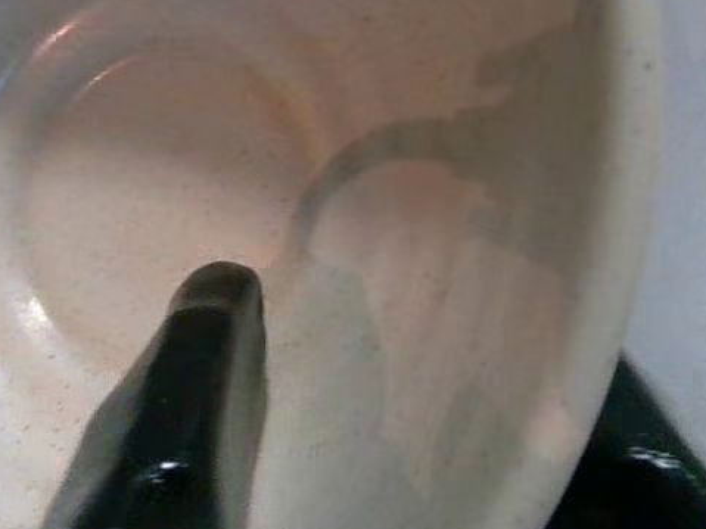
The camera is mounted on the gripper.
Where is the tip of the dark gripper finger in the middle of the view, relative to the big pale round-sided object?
The fingertip is inside or over the pale round-sided object.
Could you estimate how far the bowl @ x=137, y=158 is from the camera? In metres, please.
Approximately 0.12 m.
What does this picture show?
A close-up, slightly blurry view of the inside of a pale, shiny bowl-like dish, with dark gripper fingers at the bottom and a shadow across its surface.
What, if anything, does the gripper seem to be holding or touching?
Possibly the side of a pale bowl
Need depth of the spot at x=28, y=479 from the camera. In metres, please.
Approximately 0.11 m.
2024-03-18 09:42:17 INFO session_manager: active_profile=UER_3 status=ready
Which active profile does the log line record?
The log line records the active profile as UER_3.
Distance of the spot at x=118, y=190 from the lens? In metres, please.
Approximately 0.12 m.
